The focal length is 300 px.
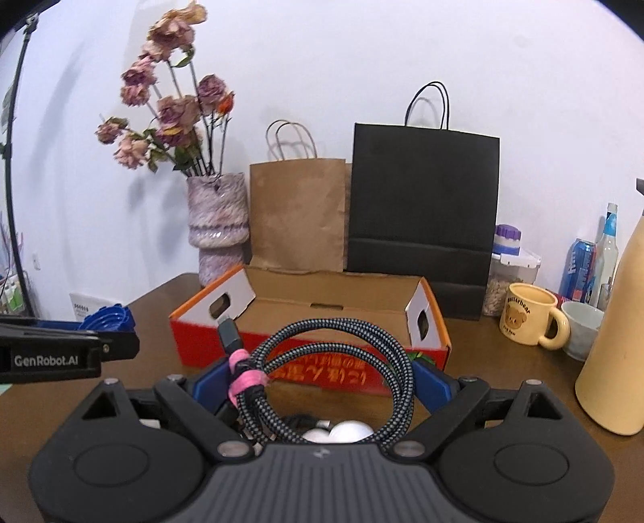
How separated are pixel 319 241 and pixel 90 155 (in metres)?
0.874

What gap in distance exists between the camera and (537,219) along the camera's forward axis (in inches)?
19.92

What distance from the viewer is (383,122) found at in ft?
1.699

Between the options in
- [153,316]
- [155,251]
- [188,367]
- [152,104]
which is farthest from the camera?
[155,251]

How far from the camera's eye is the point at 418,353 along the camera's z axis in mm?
288

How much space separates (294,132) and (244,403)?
588 millimetres

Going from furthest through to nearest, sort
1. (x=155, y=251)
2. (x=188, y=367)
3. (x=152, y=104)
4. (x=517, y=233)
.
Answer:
(x=155, y=251), (x=152, y=104), (x=517, y=233), (x=188, y=367)

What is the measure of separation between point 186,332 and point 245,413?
258 millimetres

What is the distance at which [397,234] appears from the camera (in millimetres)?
487

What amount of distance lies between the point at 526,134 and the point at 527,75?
0.144 m

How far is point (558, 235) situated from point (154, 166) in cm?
86.8

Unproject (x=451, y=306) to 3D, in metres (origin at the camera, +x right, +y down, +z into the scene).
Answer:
(0.230, 0.028, 0.500)

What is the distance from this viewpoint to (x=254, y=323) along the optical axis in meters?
0.478

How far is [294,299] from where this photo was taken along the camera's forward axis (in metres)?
0.547

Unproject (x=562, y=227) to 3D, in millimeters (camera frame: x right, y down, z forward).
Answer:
(530, -140, 493)

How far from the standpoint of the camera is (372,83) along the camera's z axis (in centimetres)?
49.1

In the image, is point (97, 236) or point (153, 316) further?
point (97, 236)

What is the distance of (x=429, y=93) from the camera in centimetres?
47.2

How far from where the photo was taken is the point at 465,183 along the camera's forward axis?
42.7 cm

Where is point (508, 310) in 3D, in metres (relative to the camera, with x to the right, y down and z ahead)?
(0.309, 0.032, 0.428)

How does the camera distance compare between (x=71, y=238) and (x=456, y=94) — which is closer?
(x=456, y=94)

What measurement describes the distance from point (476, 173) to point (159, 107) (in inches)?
21.54
